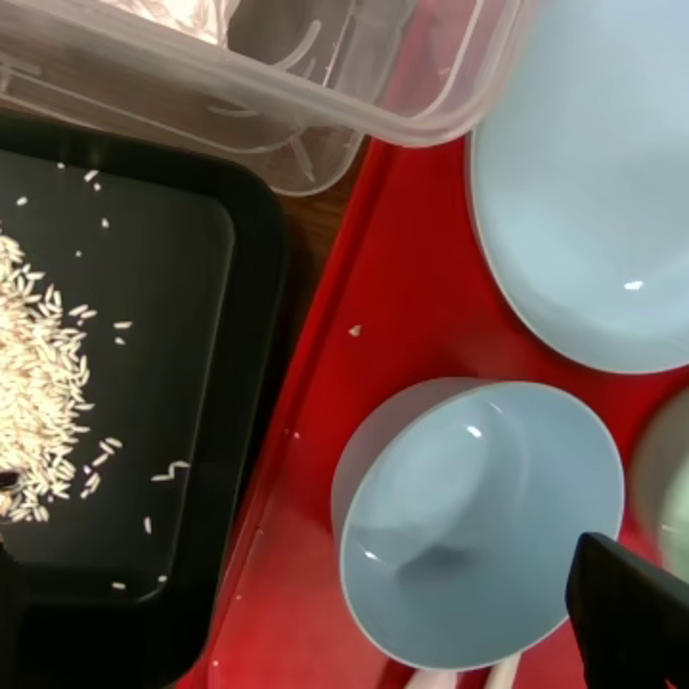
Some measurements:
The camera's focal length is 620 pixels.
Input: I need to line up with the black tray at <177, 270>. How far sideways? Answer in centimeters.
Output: left by 4.2 cm
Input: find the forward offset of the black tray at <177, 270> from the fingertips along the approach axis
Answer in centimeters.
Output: 14.1 cm
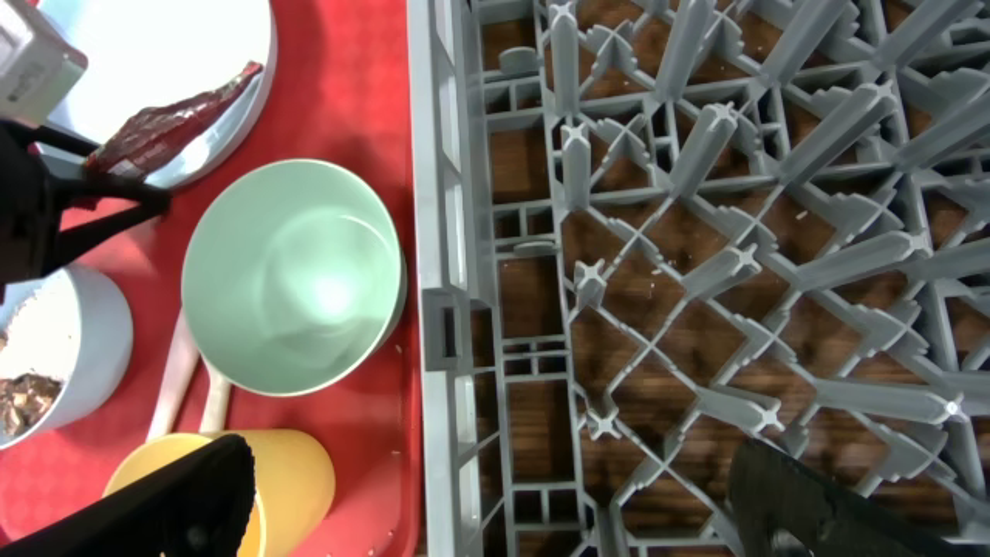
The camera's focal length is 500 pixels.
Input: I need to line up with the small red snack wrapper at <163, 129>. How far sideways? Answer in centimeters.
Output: left by 19.1 cm
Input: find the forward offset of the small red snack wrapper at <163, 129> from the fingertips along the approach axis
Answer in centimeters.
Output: 22.5 cm
